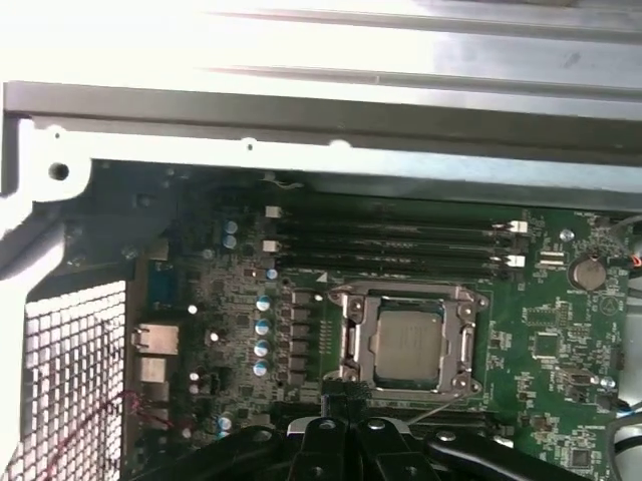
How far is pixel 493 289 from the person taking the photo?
0.258 m

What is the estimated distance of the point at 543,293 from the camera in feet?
0.849

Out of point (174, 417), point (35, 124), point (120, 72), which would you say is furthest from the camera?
point (120, 72)

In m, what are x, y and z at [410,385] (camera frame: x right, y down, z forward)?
(0.058, 0.091, 0.257)

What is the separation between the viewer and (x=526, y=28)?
0.276m

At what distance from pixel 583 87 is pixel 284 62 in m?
0.213

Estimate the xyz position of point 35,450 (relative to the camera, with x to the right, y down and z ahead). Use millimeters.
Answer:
(-110, 79, 151)

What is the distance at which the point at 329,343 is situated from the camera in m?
0.258

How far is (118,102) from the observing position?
102 mm

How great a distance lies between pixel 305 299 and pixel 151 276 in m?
0.096

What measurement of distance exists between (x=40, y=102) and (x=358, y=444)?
0.122m

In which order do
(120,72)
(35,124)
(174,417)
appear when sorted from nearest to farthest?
1. (35,124)
2. (174,417)
3. (120,72)

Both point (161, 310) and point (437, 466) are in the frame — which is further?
point (161, 310)

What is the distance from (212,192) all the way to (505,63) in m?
0.222

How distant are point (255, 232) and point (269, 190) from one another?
0.093ft

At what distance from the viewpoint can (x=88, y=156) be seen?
10.4 centimetres

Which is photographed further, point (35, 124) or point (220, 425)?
point (220, 425)

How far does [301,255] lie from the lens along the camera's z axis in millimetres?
255

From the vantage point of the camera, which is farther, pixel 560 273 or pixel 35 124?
pixel 560 273

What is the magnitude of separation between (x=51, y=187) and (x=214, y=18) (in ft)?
0.714

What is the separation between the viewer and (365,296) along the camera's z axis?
252 mm

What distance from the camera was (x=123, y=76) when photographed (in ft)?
0.887

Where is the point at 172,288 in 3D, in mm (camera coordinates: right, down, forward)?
(-96, 27, 254)
